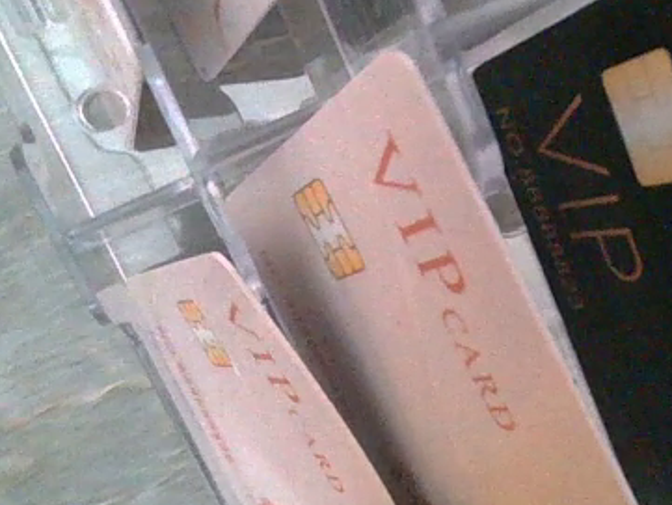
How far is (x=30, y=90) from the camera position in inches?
5.11

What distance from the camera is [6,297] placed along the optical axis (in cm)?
13.4

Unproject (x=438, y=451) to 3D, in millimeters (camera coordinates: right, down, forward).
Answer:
(12, 23, 83)

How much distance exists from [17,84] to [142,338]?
0.154 feet

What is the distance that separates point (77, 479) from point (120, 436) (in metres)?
0.011

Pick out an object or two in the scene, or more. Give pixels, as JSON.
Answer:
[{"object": "pink credit card", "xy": [443, 354]}]

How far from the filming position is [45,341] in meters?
0.135

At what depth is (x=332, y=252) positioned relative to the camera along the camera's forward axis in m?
0.083

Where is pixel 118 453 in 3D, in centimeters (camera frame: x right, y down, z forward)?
(-3.9, 3.7, 13.7)

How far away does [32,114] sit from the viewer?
0.433 feet

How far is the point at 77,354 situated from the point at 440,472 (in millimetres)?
77

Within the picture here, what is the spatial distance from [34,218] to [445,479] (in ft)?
0.285

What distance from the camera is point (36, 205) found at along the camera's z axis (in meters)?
0.132

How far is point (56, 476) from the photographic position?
138 mm

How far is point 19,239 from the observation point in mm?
133
